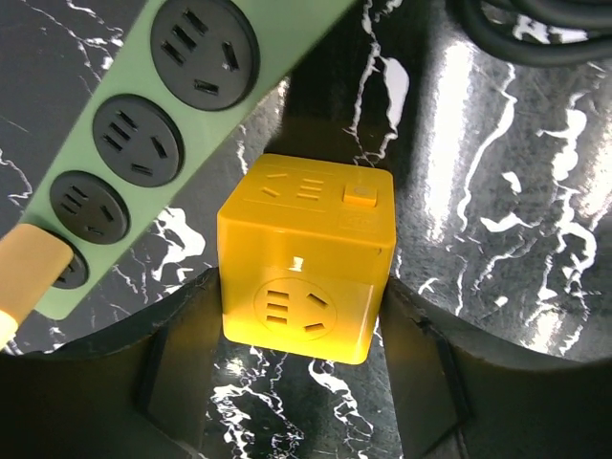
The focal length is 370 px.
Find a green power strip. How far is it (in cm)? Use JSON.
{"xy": [288, 26], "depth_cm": 11.3}
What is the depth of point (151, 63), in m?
0.124
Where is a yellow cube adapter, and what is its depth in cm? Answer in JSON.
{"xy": [307, 225], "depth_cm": 11.9}
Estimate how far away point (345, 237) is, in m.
0.116
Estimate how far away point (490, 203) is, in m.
0.164
